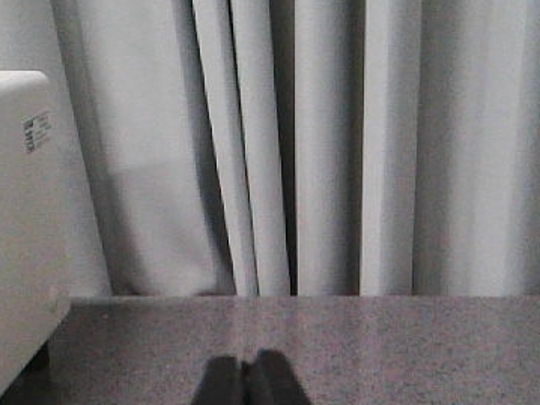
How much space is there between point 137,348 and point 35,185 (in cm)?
15.7

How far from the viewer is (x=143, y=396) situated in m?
0.480

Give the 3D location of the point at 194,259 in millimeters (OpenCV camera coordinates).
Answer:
(-68, 52, 667)

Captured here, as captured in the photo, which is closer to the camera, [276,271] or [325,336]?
[325,336]

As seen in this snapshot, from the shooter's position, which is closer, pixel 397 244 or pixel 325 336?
pixel 325 336

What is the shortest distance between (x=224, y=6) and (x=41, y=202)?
0.766ft

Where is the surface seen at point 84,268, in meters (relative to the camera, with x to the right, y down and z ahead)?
(-0.169, 0.060, 0.668)

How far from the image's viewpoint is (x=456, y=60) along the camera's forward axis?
60.8 centimetres

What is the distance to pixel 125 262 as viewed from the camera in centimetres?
68.3

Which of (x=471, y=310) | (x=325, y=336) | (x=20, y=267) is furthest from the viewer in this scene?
(x=471, y=310)

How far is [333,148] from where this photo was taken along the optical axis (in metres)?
0.622

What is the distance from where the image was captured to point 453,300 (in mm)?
630

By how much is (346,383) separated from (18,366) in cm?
20.9

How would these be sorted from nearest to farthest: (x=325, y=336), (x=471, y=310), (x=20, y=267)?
(x=20, y=267) < (x=325, y=336) < (x=471, y=310)

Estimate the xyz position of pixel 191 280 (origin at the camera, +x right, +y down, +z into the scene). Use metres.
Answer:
(-0.072, 0.072, 0.674)

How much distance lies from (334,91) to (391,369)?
0.766ft

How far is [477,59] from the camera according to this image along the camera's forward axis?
0.607 meters

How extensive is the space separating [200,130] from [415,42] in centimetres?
19.1

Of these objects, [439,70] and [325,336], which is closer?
[325,336]

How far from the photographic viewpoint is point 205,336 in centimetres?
56.5

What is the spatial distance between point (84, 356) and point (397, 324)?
241 mm

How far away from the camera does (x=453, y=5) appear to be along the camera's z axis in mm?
596

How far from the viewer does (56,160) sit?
498 mm
